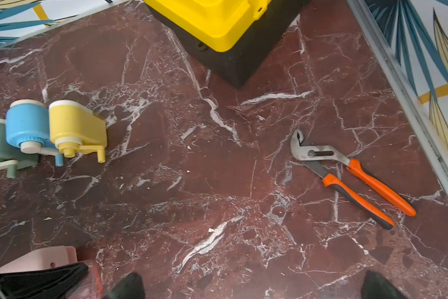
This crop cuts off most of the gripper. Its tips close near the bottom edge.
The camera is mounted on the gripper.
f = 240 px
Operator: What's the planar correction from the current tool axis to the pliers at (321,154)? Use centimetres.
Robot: 10.9 cm to the right, 9.1 cm down
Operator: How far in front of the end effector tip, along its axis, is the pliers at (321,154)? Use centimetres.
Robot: roughly 27.5 cm
